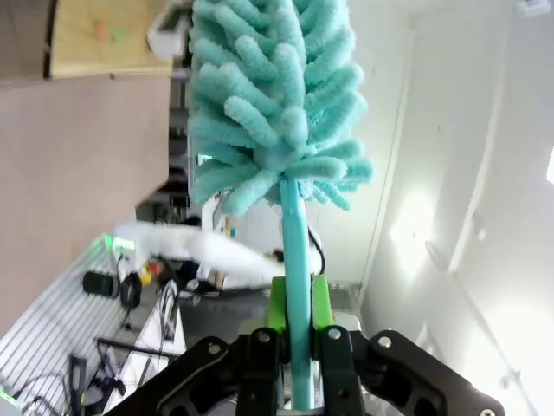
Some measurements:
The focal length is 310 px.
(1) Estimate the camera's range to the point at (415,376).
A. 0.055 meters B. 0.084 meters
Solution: B. 0.084 meters
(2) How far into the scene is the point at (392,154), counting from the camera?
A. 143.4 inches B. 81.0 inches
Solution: A. 143.4 inches
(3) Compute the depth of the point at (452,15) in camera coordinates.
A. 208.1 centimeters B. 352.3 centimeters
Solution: A. 208.1 centimeters
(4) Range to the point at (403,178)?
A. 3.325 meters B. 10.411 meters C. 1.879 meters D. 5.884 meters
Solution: A. 3.325 meters
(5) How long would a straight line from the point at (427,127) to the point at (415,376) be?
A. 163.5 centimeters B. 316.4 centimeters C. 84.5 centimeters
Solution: B. 316.4 centimeters
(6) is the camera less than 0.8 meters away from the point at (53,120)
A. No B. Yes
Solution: B. Yes
